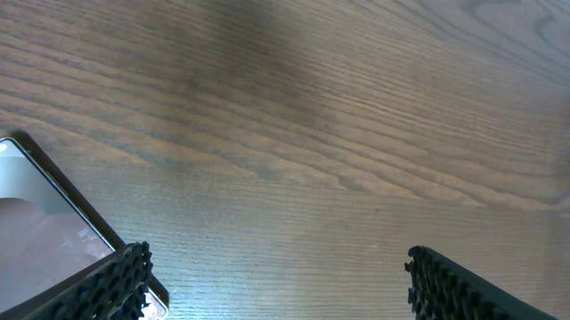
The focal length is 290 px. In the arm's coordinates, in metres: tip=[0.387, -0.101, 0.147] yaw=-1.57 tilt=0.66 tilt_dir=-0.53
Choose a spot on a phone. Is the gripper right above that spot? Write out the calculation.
Phone: pixel (54, 243)
Spot straight below the gripper: (217, 217)
Offset right in the image ≈ -0.108 m
Offset up in the image ≈ -0.014 m
Image right, in the arm's axes = (cos(yaw), sin(yaw)) = (cos(-1.57), sin(-1.57)) = (0.001, -1.000)
Image up, in the arm's axes = (-sin(yaw), cos(yaw)) = (1.000, 0.001)
Move = offset right × image right + offset up × image up = -0.108 × (0.001, -1.000) + (-0.014) × (1.000, 0.001) = (-0.014, 0.108) m
New position = tip + move = (0.387, -0.101) + (-0.014, 0.108) = (0.373, 0.007) m
Length of the move = √((-0.014)² + 0.108²) = 0.109 m
Lined up (within 0.02 m)? 0.109 ≥ 0.02, so no
